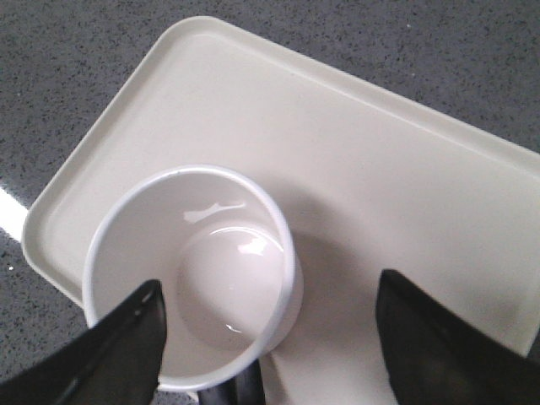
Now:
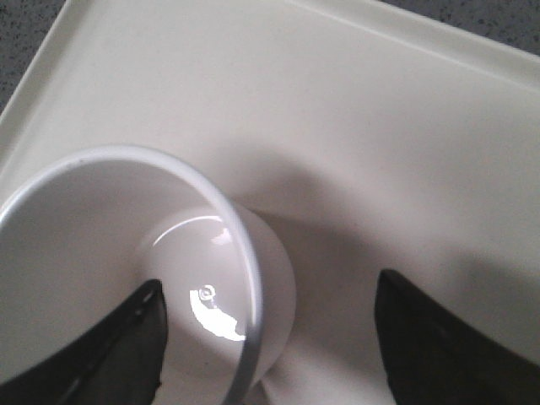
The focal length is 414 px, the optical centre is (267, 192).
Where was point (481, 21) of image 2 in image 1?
[444, 103]
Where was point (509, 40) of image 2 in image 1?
[463, 117]
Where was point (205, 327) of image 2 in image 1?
[230, 312]
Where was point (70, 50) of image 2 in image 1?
[138, 97]
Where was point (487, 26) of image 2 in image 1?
[448, 106]
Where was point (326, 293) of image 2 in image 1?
[325, 289]
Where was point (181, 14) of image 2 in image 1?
[227, 79]
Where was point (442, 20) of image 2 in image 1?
[417, 100]
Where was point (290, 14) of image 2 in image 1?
[308, 86]
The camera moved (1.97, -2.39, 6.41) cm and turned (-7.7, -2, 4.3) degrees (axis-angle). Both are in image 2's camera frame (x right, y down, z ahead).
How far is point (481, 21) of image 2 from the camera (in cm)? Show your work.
Match in image 1: (444, 103)
Lens distortion: small
Corrected for the turn = (444, 103) rotated by (7.7, 2, -4.3) degrees = (459, 26)
Parallax in x = 459 - 481 = -22 px
Pixels from centre = 459 - 267 = 192 px
Depth = (focal length * move right - pixels from centre * move ahead) / parallax = (414 * 1.97 - 192 * 6.41) / (-22) = (815.58 - 1230.72) / (-22) = -415.14 / (-22) = 18.9 cm
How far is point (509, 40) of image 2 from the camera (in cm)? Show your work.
Match in image 1: (463, 117)
Lens distortion: small
Corrected for the turn = (463, 117) rotated by (7.7, 2, -4.3) degrees = (480, 40)
Parallax in x = 480 - 509 = -29 px
Pixels from centre = 480 - 267 = 213 px
Depth = (focal length * move right - pixels from centre * move ahead) / parallax = (414 * 1.97 - 213 * 6.41) / (-29) = (815.58 - 1365.33) / (-29) = -549.75 / (-29) = 19.0 cm
